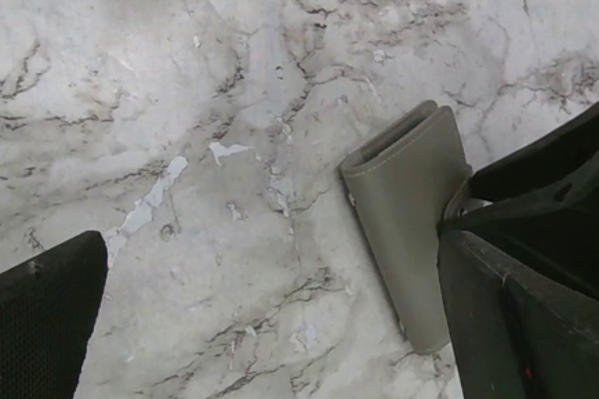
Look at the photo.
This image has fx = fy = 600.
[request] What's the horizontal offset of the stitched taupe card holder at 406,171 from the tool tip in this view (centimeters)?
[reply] 5.8 right
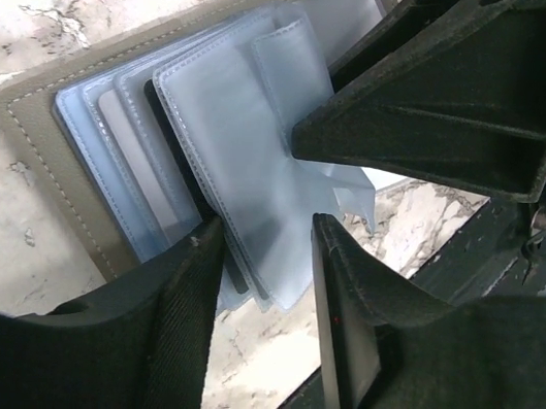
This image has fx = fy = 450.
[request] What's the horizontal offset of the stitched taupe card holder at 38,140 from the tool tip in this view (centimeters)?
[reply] 6.4 left
